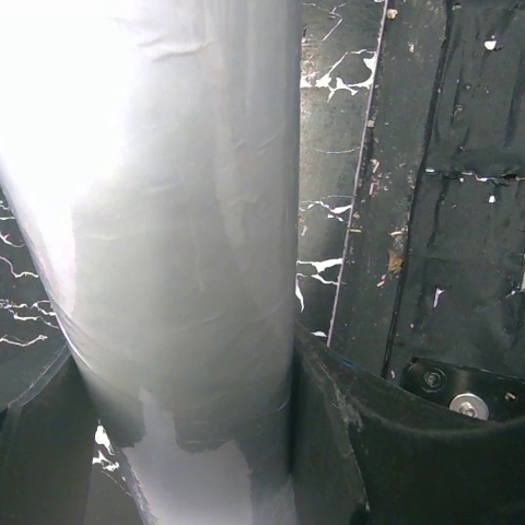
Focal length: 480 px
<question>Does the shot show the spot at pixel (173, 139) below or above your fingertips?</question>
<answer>above</answer>
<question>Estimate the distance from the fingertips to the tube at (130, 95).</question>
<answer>0.095 m</answer>
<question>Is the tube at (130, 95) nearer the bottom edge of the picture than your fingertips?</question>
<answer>no</answer>
